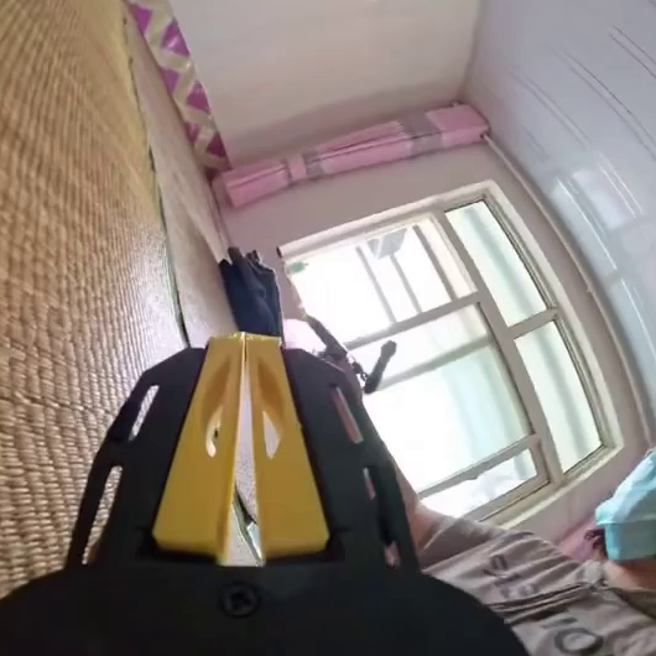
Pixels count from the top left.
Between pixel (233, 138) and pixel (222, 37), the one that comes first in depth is pixel (222, 37).
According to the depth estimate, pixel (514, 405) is two hundred thirty-two centimetres from the camera.
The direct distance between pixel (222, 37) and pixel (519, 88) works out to two hundred eighteen centimetres.
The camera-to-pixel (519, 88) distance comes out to two hundred sixteen centimetres.
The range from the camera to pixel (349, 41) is one hundred ninety-seven centimetres.
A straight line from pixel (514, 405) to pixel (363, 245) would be one hundred sixty-one centimetres long.
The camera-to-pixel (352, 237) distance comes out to two hundred sixty centimetres.
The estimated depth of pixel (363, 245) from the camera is two hundred sixty-eight centimetres.
